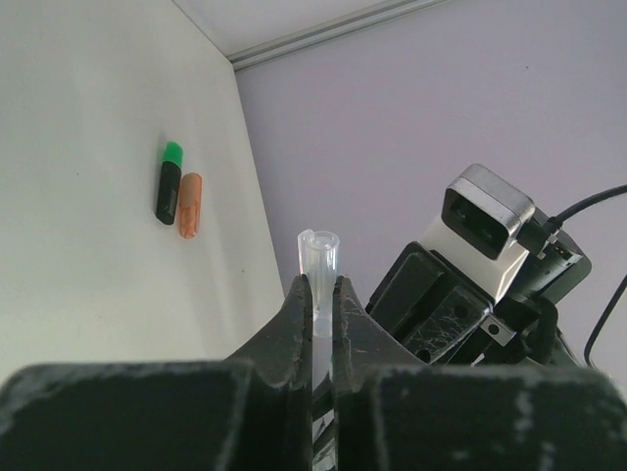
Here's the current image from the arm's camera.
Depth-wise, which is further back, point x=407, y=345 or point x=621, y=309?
Point x=621, y=309.

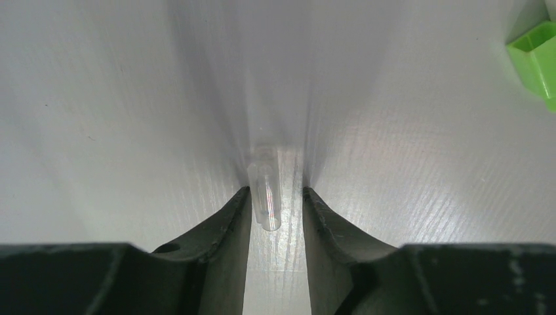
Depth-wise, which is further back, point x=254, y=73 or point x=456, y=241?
Point x=456, y=241.

